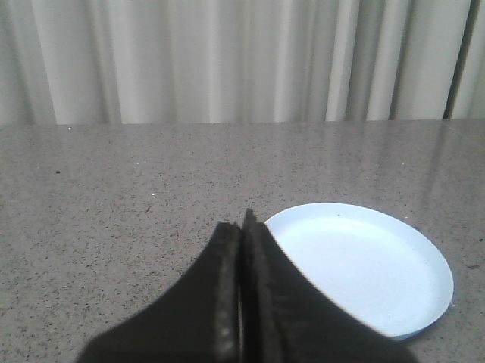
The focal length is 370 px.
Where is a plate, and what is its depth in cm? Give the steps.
Position in the image: (369, 261)
Endpoints: (293, 207), (441, 314)
Apparent size = √((441 - 293)² + (314 - 207)²) = 183 px
Real size ≈ 18.1 cm
Depth = focal length · real size / apparent size = 370 · 18.1 / 183 = 36.6 cm
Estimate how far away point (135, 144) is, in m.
0.657
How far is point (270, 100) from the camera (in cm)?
75.4
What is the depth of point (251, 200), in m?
0.486
